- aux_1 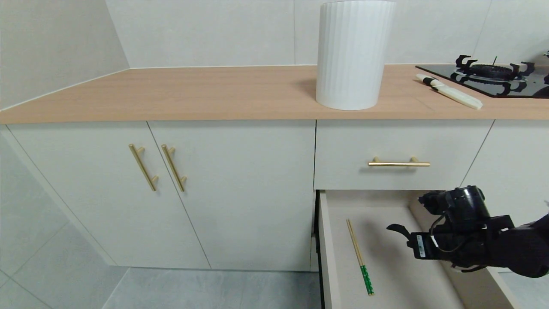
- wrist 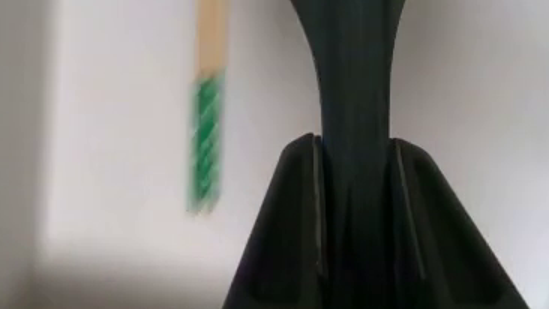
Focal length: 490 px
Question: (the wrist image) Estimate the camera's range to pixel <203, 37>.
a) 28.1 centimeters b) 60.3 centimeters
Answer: a)

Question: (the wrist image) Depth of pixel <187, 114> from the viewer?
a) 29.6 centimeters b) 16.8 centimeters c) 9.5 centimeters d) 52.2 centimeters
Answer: a)

